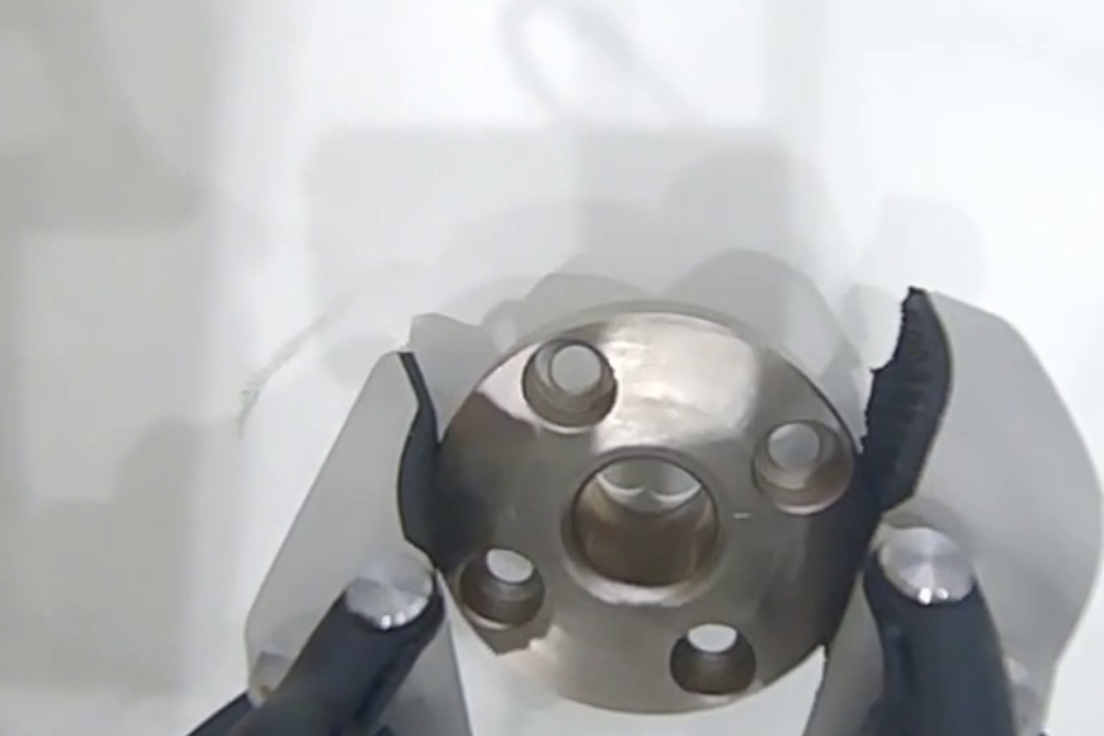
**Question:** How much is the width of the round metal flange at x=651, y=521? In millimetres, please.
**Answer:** It measures about 45 mm.

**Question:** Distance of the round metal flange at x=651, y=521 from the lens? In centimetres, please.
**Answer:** About 10.1 cm from the camera.

